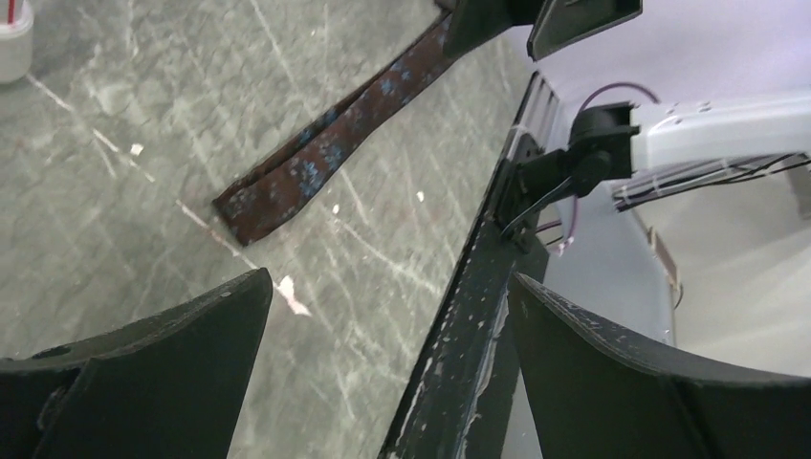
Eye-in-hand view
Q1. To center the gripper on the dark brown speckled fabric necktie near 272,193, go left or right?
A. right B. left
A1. B

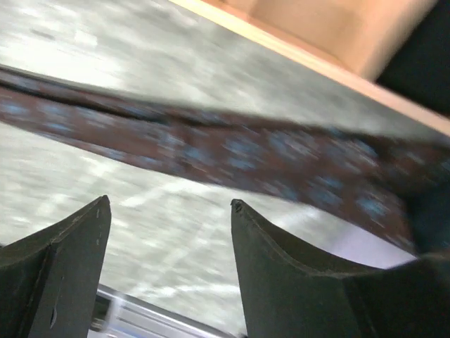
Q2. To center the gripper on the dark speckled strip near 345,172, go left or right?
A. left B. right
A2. B

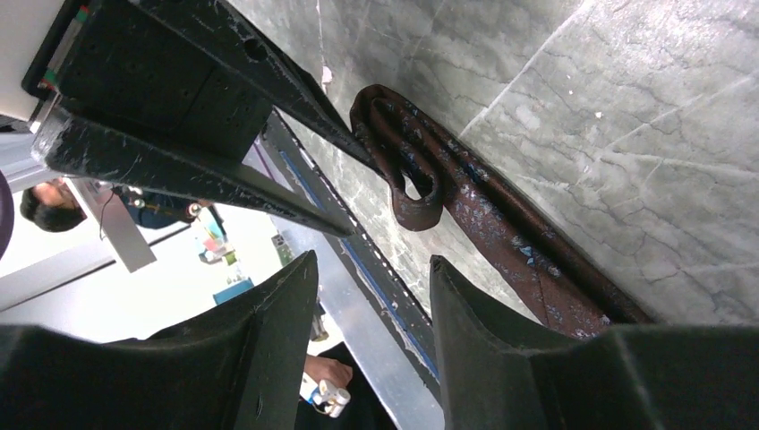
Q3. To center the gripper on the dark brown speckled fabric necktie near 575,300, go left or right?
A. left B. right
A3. B

